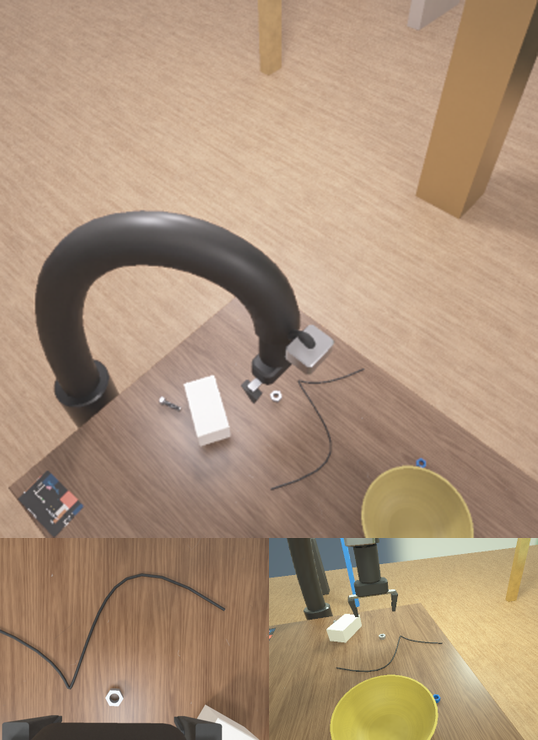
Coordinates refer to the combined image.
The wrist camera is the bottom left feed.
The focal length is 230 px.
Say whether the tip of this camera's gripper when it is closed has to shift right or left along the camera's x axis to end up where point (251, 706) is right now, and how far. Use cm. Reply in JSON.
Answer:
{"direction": "right", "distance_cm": 13.8}

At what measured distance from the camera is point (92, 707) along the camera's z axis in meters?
0.240

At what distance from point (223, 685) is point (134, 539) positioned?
0.181m

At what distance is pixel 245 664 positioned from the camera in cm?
24.1

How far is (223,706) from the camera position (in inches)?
9.54

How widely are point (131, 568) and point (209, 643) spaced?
0.115m

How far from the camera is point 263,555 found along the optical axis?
236 mm

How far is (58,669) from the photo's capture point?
0.772 ft

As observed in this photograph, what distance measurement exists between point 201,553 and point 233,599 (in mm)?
58

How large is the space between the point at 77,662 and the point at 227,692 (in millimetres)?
163

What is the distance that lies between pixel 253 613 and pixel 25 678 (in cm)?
25.1

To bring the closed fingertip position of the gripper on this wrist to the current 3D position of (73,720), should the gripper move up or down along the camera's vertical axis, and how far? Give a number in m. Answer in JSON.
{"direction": "down", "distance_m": 0.028}

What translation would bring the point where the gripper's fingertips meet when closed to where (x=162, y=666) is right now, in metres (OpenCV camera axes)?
(0.042, -0.029, 0.074)

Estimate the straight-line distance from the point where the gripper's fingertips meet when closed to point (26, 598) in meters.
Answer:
0.158

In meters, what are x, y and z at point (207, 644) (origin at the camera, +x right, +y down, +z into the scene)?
(0.077, 0.006, 0.239)

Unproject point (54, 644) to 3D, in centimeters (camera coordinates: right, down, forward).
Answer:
(-8.4, 0.6, 23.6)

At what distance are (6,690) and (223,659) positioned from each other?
0.763 feet

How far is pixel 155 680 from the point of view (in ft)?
0.787

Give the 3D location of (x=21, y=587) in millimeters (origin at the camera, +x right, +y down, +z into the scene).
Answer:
(-117, -53, 233)

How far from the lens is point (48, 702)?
0.239m

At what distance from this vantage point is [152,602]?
236 millimetres

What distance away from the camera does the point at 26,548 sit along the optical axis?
9.12 inches
